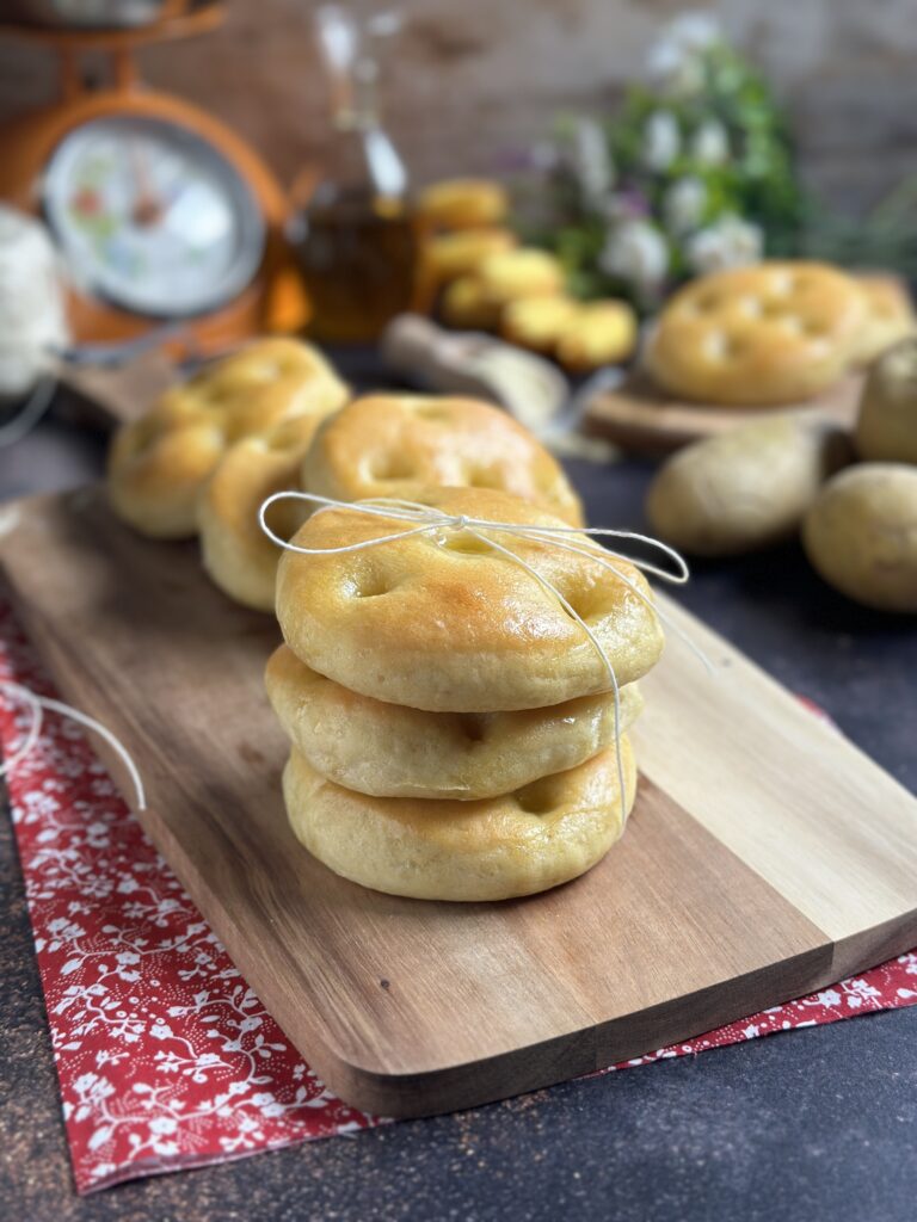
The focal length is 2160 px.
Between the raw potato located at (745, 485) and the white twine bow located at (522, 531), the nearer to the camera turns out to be the white twine bow.
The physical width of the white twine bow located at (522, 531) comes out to 92 mm.
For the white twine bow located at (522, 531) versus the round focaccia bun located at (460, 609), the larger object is the white twine bow.
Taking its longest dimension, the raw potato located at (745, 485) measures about 83 mm.
